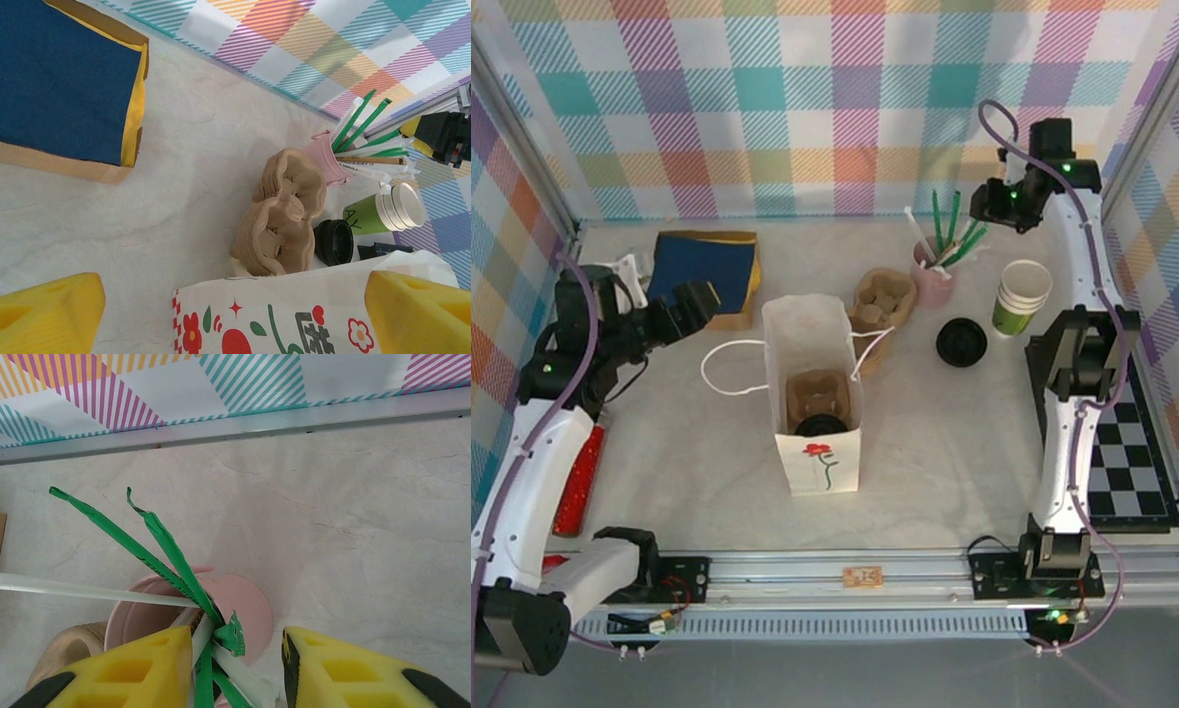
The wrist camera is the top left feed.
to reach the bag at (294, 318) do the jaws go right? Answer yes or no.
Yes
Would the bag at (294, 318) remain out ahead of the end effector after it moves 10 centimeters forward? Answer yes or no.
No
